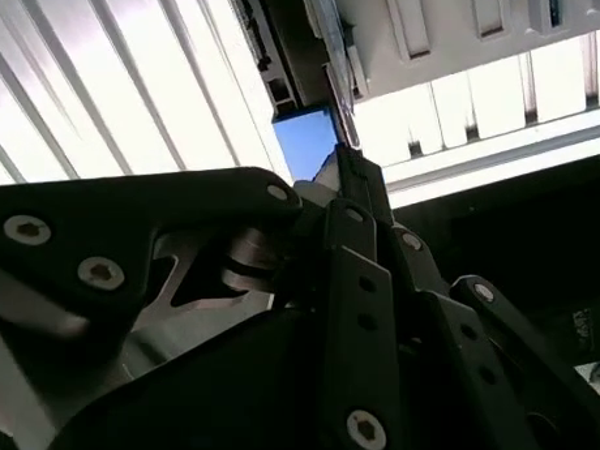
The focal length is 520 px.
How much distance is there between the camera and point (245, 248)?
0.108m

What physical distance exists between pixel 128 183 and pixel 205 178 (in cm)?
1.7

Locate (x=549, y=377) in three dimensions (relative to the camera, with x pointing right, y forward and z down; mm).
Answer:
(48, 98, 29)

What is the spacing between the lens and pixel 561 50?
12.23 inches

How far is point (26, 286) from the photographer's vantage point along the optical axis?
69 mm

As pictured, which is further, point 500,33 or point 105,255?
point 500,33

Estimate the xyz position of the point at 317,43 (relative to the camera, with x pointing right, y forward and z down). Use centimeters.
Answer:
(0.6, 16.6, -5.9)

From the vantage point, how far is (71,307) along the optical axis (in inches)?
2.71

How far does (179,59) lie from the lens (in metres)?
0.323

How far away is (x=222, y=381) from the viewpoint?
0.071 m

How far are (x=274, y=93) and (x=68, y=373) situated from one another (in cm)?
12.6

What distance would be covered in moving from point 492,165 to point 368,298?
0.300 m

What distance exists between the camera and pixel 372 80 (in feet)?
1.046

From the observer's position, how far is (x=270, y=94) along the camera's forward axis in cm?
17.7

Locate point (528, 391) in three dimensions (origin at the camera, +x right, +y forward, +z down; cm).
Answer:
(4.4, 9.7, 3.2)

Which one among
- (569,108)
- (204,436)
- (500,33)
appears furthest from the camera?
(569,108)

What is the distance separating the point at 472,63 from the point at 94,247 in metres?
0.288

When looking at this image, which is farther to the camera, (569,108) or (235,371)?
(569,108)

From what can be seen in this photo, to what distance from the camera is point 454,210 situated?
4.261ft

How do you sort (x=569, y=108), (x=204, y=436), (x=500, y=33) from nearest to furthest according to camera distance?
(x=204, y=436) → (x=500, y=33) → (x=569, y=108)

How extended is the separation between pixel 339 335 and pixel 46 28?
1.045 ft

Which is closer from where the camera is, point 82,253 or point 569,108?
point 82,253
